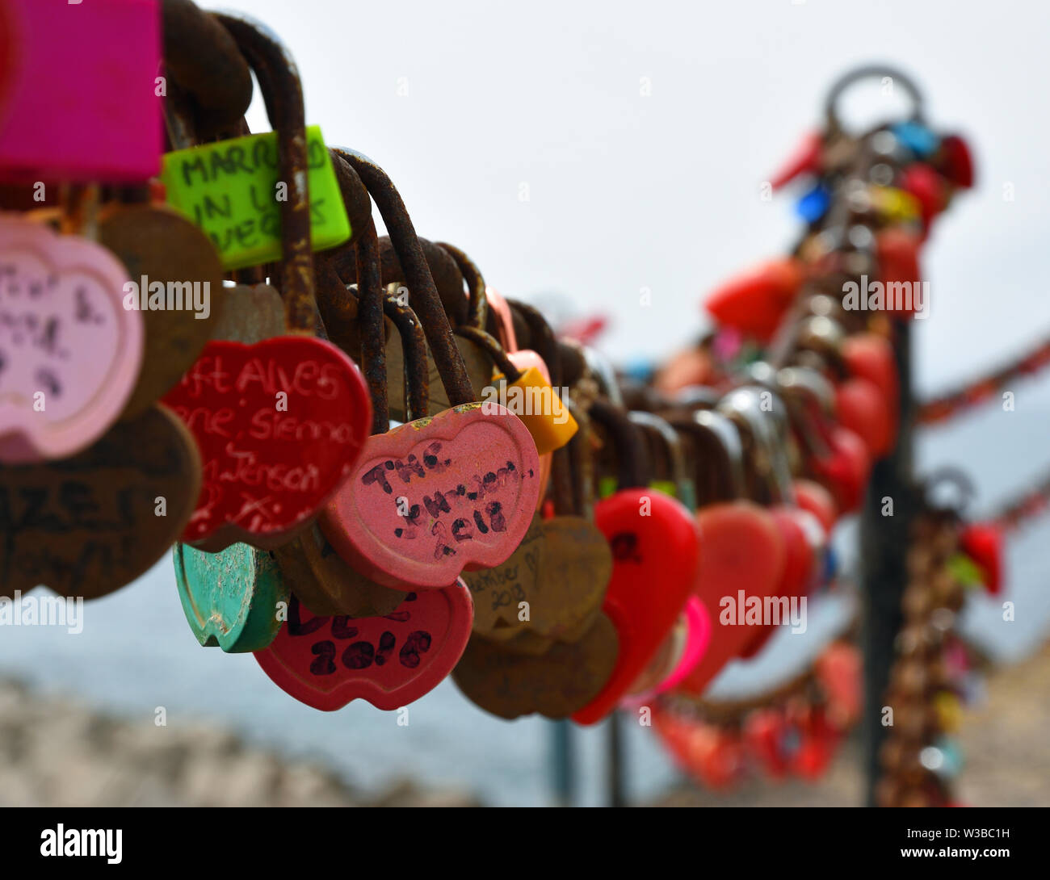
Would you say the green lock with writing at x=251, y=196 lies more than 10 cm from where the camera is? (Y/N) Y
So how far away from us is the yellow padlock at x=535, y=408 in this picture (centimetres)? about 34.6 cm
Estimate the camera's range to the teal heart-shaped padlock at x=231, y=597. Use centimetres. about 31.2 cm
Can you measure the spot at pixel x=327, y=278 to the teal heart-shaped padlock at x=231, y=597 (centimetres)? about 6.3 cm
The spot at pixel x=327, y=278 and the love lock at x=273, y=383: which is further from the camera? the spot at pixel x=327, y=278
So how far away from us is the pink heart-shaped padlock at x=436, y=496 in this picture (centimetres)? about 30.8 cm
Length of the straight line joining the green lock with writing at x=251, y=196 and the love lock at x=273, y=383 (centimetres)? about 3.1 cm
